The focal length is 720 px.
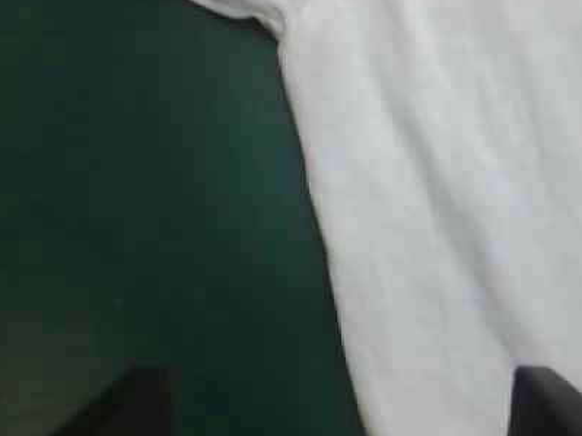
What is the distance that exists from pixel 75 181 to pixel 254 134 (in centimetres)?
6.3

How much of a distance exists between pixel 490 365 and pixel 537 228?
0.163 ft

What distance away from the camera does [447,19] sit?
0.25 meters

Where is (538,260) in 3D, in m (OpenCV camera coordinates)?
(0.085, 0.015, 0.242)

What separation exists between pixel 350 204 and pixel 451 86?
0.06 metres

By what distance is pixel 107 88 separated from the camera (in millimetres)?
257

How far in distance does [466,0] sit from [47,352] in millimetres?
189

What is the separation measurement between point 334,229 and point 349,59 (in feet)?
0.20

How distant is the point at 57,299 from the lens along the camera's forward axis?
252 millimetres

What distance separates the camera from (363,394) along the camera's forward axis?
0.24m

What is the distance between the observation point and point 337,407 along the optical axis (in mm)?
244

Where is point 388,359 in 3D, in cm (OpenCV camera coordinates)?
(3.3, 4.8, 24.3)

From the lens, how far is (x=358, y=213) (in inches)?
9.76

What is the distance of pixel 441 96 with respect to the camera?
25.0 cm

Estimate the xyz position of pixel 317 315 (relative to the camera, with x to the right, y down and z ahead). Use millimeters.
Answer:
(9, 34, 246)

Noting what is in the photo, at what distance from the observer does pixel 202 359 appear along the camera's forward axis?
0.25 m

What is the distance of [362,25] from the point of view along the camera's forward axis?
0.26 meters

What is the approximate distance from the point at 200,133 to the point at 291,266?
0.06 metres
